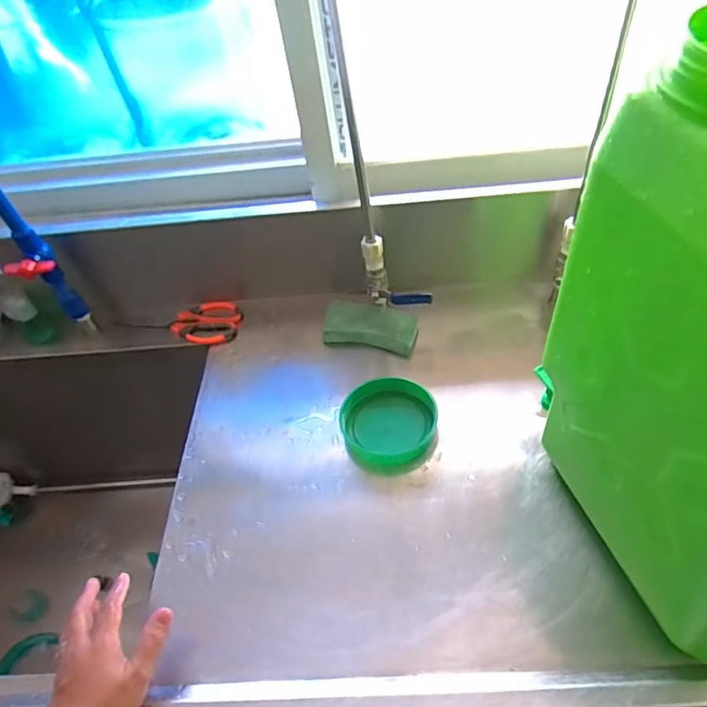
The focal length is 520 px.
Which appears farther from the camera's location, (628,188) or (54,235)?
(54,235)

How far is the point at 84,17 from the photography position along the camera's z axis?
84.1 centimetres

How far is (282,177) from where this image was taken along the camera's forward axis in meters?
0.85

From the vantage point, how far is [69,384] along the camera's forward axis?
116.6cm

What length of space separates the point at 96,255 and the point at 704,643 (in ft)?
2.98

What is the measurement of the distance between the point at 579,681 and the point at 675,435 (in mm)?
257

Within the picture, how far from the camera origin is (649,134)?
1.120 feet

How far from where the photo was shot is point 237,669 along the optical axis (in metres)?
0.51

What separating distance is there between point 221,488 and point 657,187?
0.54 meters

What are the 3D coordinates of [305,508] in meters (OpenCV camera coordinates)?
(-0.057, 0.187, 0.612)

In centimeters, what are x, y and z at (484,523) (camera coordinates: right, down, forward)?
(14.8, 19.3, 56.4)

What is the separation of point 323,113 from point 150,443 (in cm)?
97.2

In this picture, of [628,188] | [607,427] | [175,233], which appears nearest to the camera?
[628,188]

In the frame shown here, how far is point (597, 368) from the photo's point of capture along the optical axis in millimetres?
425

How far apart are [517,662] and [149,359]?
3.635 feet

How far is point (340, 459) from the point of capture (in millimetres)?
648

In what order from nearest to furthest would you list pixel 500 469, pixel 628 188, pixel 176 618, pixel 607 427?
pixel 628 188
pixel 607 427
pixel 176 618
pixel 500 469

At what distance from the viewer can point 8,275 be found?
0.79 metres

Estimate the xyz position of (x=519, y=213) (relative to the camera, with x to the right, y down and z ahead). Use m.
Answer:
(0.321, -0.261, 1.033)

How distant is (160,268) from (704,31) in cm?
73.5

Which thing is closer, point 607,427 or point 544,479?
point 607,427

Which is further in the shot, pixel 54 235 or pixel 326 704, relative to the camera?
pixel 54 235

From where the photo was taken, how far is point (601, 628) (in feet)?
1.56
